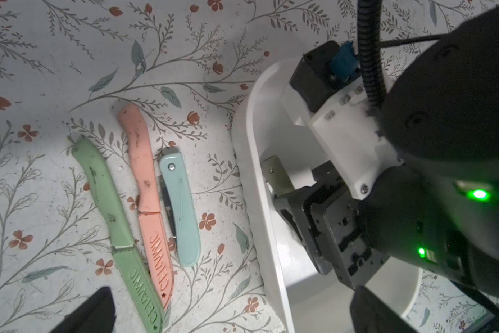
(1) Distance from the end of the fingers to the pale blue folding knife at (x=180, y=206), please. Answer in cm. Roughly is fine.
Solution: 13
(2) Distance from the end of the fingers to the pink sheathed knife at (x=147, y=200), please. Answer in cm. Roughly is fine.
Solution: 13
(3) Distance from the end of the fingers to the green sheathed knife at (x=125, y=223), please. Answer in cm. Roughly is fine.
Solution: 14
